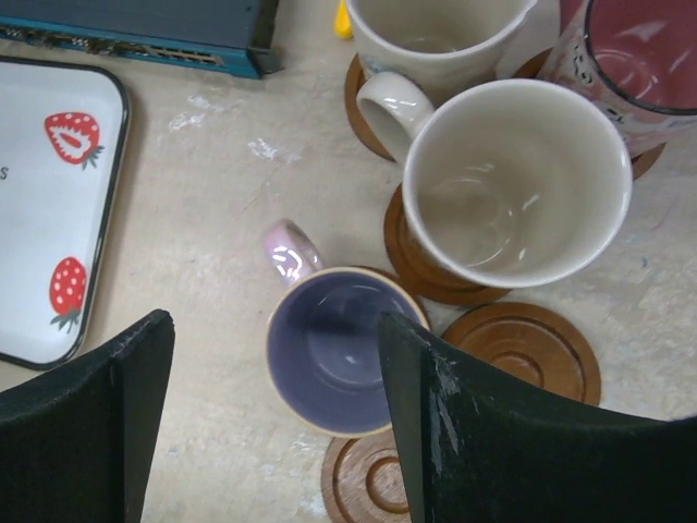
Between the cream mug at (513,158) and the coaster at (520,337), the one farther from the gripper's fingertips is the coaster.
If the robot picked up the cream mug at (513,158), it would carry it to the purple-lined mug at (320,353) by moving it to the left in the frame.
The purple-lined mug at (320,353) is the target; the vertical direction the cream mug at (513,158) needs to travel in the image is down.
